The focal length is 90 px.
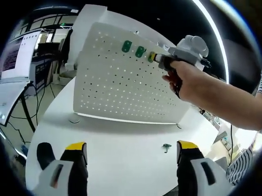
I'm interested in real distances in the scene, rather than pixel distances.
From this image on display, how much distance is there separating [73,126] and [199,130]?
106.3 cm

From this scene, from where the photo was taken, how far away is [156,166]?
24.6 cm

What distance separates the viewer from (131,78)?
0.316 meters

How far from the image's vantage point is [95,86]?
29.1 centimetres

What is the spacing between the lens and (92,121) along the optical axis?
33.6 cm

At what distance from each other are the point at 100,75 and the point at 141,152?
0.323 metres

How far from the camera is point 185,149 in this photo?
75mm

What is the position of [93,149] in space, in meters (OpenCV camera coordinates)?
(-0.122, 0.153, 0.232)

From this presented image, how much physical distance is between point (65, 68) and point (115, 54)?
6.722ft

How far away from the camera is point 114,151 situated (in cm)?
25.7

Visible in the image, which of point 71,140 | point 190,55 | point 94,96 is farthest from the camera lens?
point 94,96

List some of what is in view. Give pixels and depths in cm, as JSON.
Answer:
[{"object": "spare hook", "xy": [166, 147], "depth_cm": 35.3}, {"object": "upright pegboard mounting plate", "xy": [118, 81], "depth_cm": 30.9}]

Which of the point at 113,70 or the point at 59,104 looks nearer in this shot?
the point at 113,70

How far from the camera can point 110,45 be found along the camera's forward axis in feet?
0.758

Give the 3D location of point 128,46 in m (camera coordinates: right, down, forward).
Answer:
(-0.012, -0.190, 0.246)

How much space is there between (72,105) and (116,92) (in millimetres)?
246

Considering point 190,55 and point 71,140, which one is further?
point 71,140

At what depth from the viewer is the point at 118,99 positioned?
34.8cm
